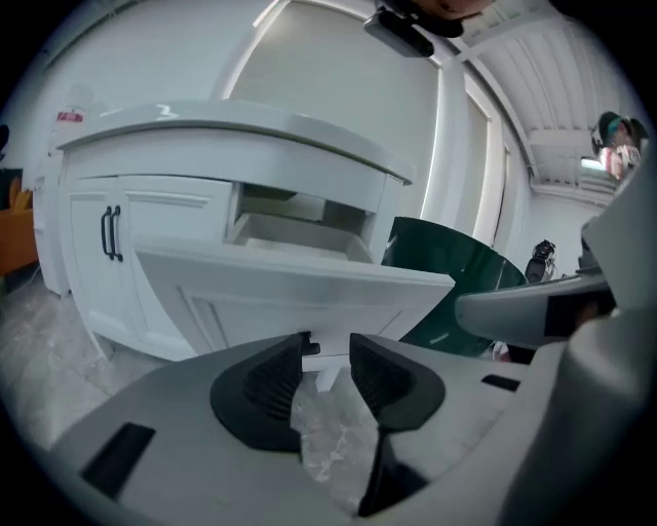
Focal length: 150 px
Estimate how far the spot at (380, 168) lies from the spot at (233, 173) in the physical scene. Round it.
28 cm.
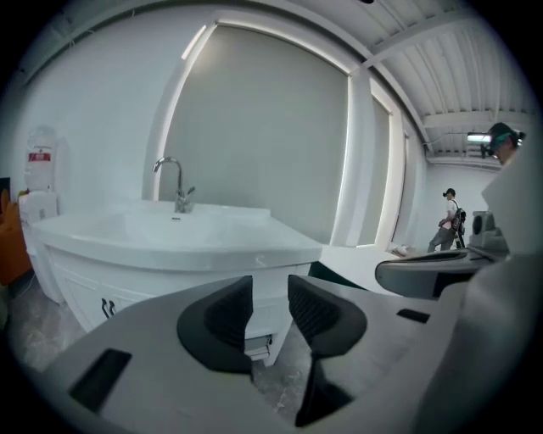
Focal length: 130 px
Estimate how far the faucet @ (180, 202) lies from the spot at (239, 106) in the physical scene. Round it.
74 cm.
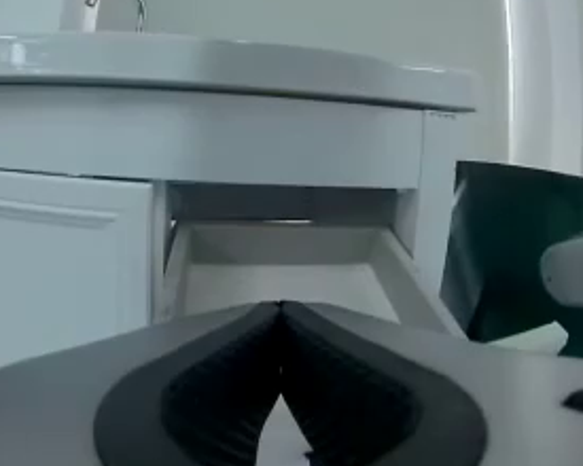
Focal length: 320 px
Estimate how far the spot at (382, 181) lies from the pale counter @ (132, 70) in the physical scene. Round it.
28 cm.
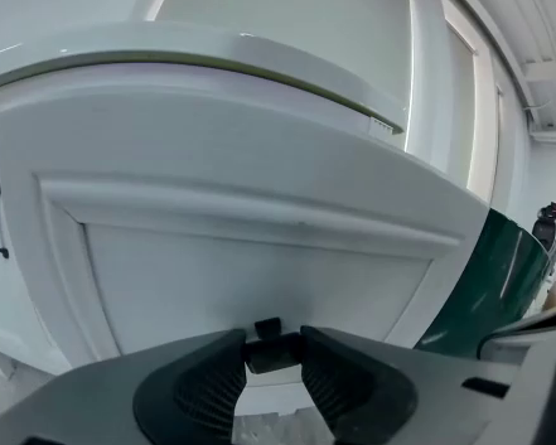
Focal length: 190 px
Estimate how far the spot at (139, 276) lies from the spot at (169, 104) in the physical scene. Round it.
7 cm.
